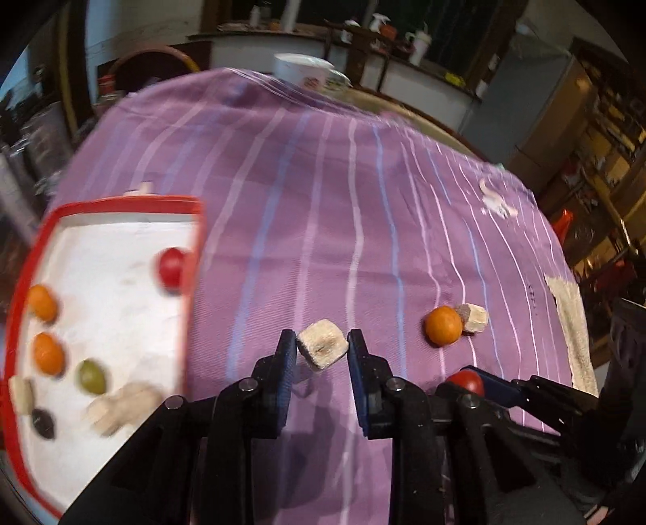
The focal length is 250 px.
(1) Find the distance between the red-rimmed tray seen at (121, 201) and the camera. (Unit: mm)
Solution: It's about 171 millimeters away.
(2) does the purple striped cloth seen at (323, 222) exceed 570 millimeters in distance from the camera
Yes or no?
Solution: no
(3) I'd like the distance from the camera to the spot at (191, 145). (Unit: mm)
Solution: I'd estimate 242 millimeters.
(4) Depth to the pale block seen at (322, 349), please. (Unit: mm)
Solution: That's 108 millimeters.
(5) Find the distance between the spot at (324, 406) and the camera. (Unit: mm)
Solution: 155 millimeters, roughly.
